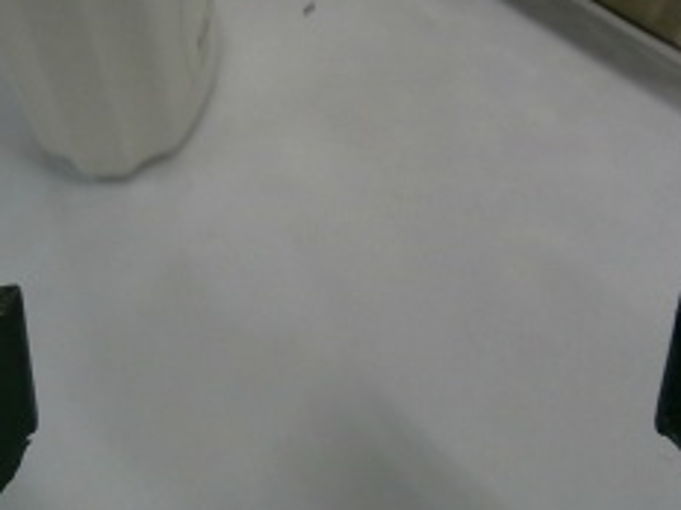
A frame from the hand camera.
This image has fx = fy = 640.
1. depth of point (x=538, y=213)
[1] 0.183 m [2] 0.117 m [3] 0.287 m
1
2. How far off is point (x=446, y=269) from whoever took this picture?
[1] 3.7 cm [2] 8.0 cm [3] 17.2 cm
3
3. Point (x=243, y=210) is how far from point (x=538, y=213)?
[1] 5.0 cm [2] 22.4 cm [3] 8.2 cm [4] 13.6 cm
3
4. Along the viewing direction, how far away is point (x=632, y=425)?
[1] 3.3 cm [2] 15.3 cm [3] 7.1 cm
2
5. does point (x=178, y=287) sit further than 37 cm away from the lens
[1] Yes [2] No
2
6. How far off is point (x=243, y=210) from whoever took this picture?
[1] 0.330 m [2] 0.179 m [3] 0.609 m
2
